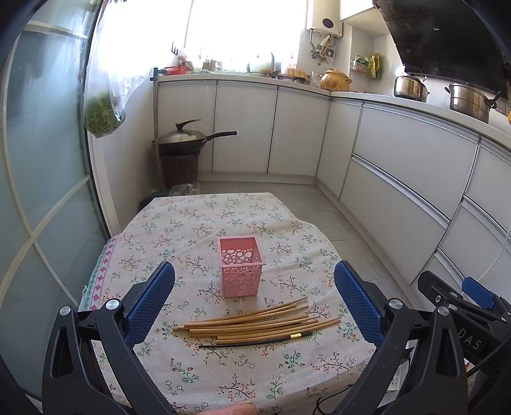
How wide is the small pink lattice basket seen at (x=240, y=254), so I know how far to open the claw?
Something like 3.0 inches.

